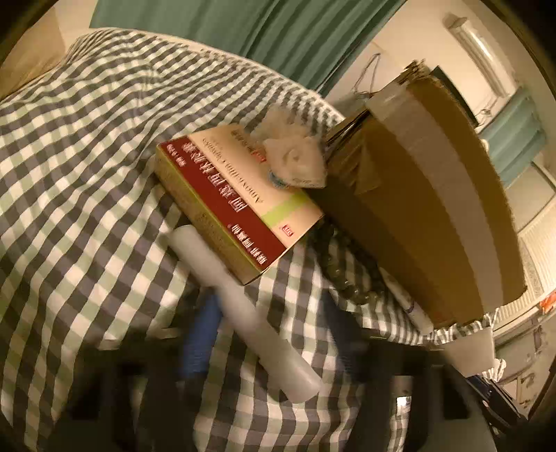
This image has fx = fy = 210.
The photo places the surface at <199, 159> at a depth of 12.2 centimeters.
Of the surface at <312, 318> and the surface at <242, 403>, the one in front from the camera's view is the surface at <242, 403>.
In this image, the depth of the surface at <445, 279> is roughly 15.0 centimeters.
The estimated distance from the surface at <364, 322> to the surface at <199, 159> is 17.4 centimeters.
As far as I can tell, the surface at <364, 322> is 15.6 centimeters from the camera.
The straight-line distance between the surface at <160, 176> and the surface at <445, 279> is 25.5 centimeters.
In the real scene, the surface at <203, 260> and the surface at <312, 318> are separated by 8.2 centimeters, point to point.
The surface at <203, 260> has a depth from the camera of 11.6 centimeters.
